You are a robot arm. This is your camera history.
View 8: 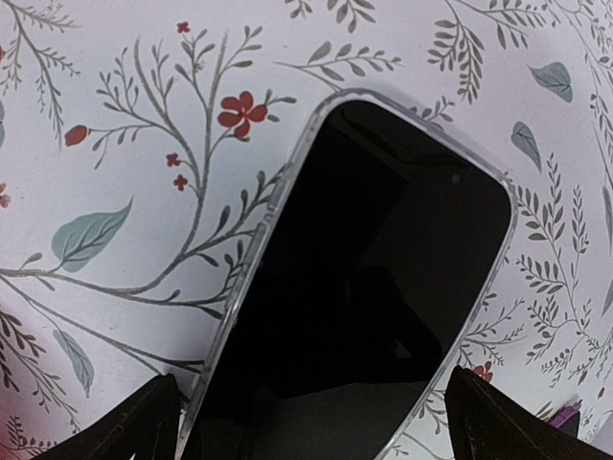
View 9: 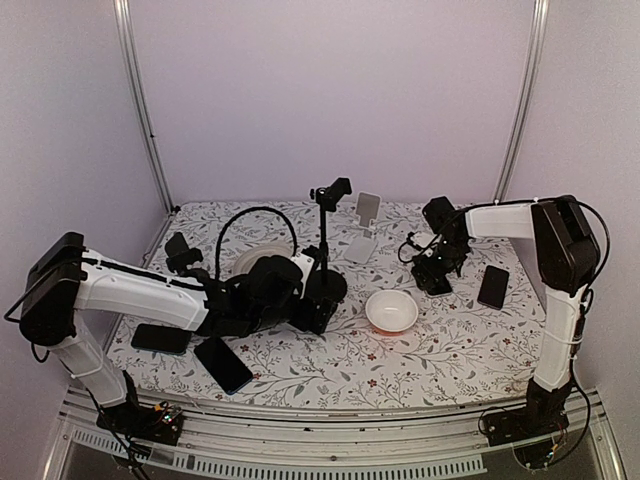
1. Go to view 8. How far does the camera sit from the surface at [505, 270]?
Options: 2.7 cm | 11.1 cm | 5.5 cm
11.1 cm
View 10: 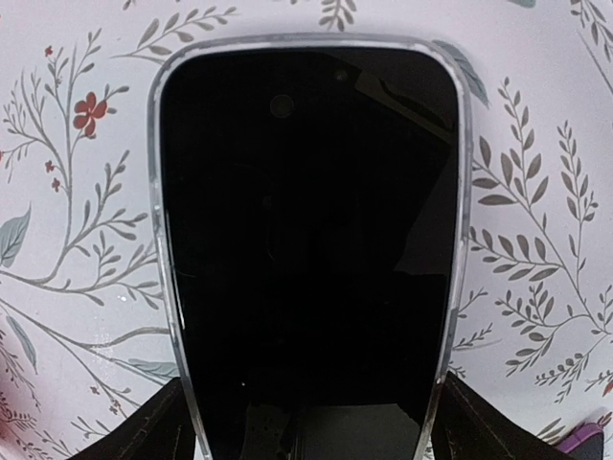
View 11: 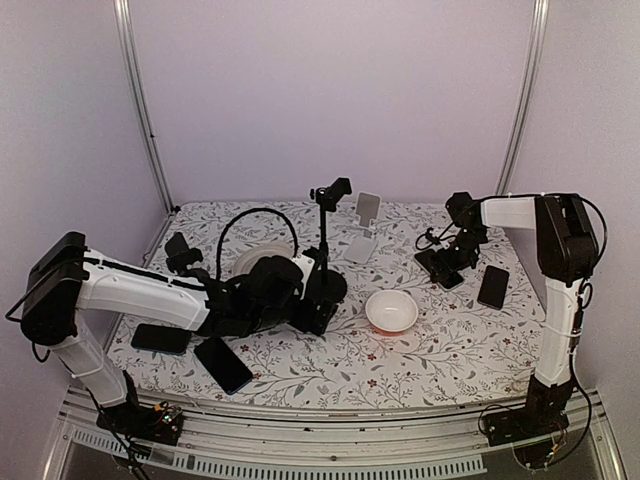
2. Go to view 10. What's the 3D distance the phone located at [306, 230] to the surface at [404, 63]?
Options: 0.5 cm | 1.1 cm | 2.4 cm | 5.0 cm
5.0 cm
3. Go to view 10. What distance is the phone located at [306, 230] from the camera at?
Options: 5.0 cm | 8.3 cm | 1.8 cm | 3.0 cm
8.3 cm
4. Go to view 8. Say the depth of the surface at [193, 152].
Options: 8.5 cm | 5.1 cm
8.5 cm
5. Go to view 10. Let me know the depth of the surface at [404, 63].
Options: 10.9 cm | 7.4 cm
7.4 cm
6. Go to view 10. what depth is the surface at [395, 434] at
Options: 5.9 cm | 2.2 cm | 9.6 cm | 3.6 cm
9.6 cm
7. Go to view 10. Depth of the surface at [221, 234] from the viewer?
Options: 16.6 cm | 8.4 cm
8.4 cm
